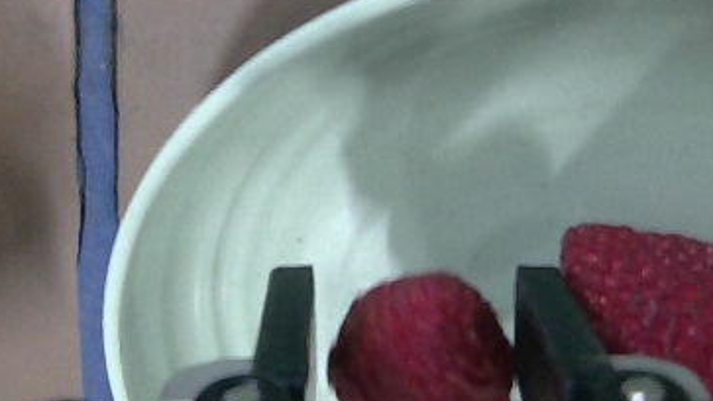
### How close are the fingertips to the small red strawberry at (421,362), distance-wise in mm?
About 21 mm

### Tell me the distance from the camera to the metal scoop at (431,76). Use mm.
I don't see any metal scoop in this image.

